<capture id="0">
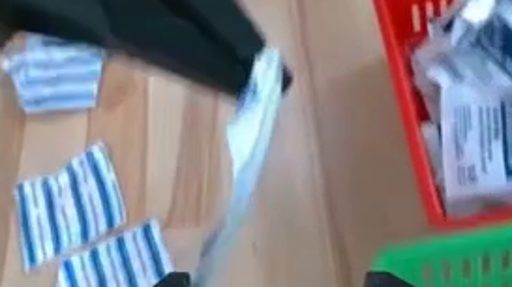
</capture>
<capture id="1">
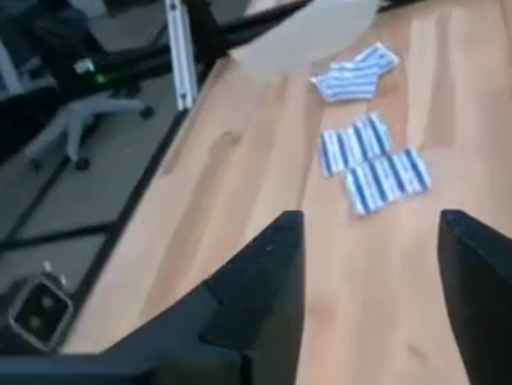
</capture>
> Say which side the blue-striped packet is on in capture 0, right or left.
Left
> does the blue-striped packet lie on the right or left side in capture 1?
Right
